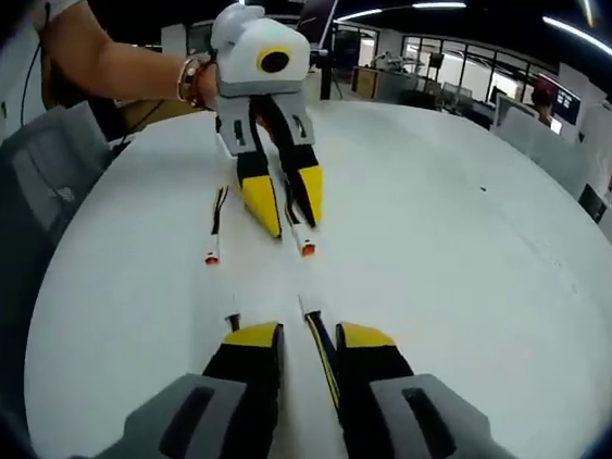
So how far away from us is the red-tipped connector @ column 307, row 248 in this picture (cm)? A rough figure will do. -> 18
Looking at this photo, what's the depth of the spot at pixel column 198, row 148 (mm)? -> 322
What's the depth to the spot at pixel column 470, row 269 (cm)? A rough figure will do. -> 16
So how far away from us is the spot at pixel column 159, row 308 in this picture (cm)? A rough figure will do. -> 13
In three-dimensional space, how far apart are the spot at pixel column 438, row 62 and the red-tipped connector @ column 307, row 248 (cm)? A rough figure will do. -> 486
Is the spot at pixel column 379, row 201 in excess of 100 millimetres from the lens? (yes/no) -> yes
